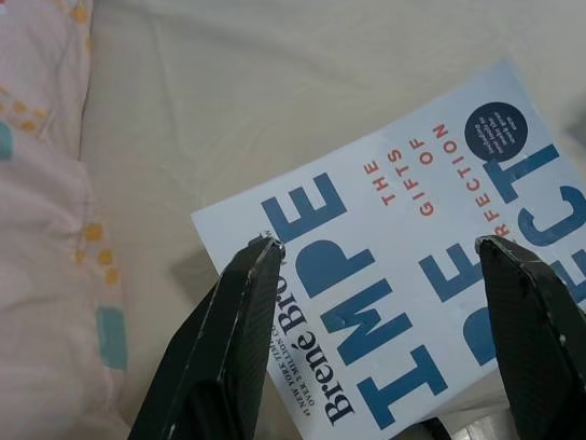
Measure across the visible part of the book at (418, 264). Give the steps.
Physical size: about 14.7 cm
Edges: (353, 142), (480, 380)
Size in the image = sqrt((480 - 353)^2 + (380 - 142)^2) = 270 px
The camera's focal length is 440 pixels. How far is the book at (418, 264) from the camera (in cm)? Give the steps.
Depth = focal length * physical size / size in the image = 440 * 14.7 / 270 = 24.0 cm
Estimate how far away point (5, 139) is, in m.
0.234
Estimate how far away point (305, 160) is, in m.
0.318
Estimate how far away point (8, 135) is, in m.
0.236
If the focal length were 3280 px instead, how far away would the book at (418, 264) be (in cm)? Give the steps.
Depth = focal length * physical size / size in the image = 3280 * 14.7 / 270 = 178.6 cm
